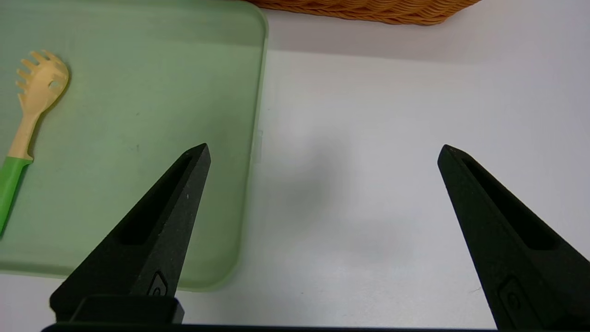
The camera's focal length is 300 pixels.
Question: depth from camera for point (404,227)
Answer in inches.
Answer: Seen from the camera, point (404,227) lies at a depth of 10.2 in.

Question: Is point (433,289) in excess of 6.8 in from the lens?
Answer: Yes

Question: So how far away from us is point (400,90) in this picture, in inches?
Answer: The camera sees point (400,90) at a depth of 11.6 in.

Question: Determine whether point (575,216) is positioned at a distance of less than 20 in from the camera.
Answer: Yes

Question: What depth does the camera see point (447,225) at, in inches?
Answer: Along the camera's viewing axis, point (447,225) is 10.2 in out.

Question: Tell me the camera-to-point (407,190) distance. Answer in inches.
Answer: From the viewpoint of this photo, point (407,190) is 10.5 in away.

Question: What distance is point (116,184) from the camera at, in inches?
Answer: Along the camera's viewing axis, point (116,184) is 10.5 in out.

